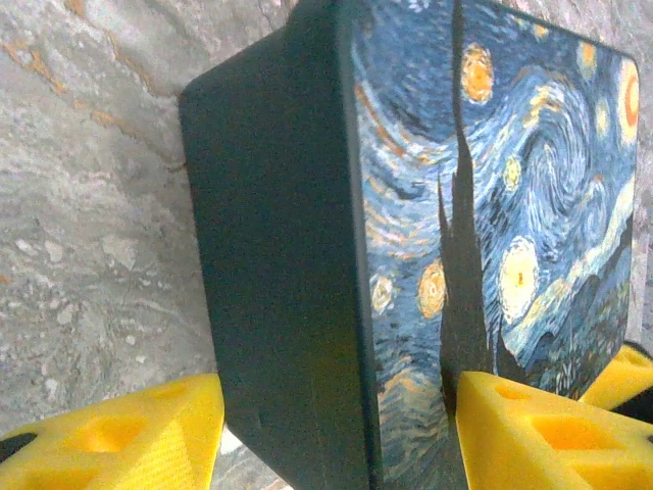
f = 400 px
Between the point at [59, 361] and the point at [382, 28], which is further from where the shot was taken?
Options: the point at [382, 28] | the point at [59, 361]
the point at [59, 361]
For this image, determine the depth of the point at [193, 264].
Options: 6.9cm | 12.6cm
12.6cm
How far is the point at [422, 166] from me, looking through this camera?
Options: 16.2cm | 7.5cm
7.5cm
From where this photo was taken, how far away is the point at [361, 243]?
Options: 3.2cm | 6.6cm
6.6cm
